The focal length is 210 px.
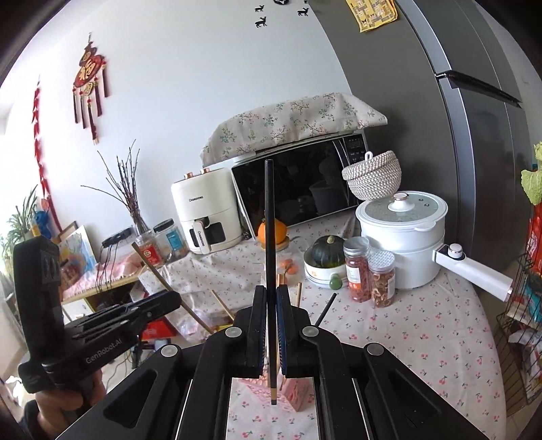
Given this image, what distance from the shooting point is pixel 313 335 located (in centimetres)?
7.3

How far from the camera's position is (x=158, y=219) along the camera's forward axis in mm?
944

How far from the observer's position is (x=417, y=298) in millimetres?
380

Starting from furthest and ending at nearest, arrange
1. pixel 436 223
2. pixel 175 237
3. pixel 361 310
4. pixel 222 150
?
pixel 175 237, pixel 222 150, pixel 361 310, pixel 436 223

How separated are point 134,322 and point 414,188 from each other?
2.807 feet

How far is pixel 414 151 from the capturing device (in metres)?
0.56

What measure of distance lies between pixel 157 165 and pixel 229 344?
103.1cm

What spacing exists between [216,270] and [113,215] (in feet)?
2.42

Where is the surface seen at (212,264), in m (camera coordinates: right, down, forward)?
(-0.222, 0.097, 0.750)

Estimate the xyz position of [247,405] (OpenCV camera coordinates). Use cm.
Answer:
(-4.6, 30.4, 28.8)

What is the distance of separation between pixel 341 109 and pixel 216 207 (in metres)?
0.53

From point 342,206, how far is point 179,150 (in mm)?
760

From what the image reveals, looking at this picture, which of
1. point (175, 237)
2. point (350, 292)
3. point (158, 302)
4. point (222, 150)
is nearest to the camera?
point (158, 302)

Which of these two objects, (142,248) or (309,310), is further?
(142,248)

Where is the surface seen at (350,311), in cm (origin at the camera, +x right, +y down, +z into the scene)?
(17.7, 16.6, 43.3)

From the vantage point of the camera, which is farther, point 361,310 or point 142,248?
point 142,248

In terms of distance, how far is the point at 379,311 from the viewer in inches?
15.70

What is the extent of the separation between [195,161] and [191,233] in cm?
37.3

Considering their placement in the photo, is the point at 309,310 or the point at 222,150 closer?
the point at 309,310

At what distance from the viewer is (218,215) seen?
28.21 inches

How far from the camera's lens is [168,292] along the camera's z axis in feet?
0.57

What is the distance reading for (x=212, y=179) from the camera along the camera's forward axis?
684 millimetres

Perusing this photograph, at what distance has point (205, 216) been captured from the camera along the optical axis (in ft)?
2.30
